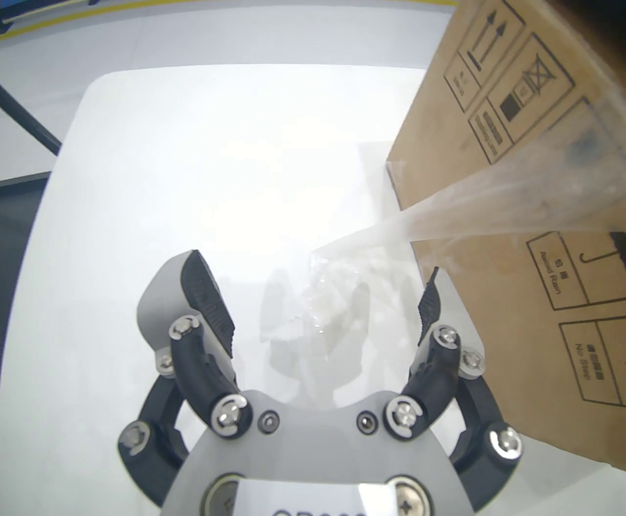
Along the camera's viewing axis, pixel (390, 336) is 18.9 cm out.
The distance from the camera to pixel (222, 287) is 19.5 cm.
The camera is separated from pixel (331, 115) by 26.3 cm.
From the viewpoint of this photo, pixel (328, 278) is 20.3 cm away.
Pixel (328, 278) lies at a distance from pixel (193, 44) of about 164.1 cm.
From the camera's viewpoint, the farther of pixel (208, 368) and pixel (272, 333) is pixel (272, 333).
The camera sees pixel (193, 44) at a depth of 115.8 cm.
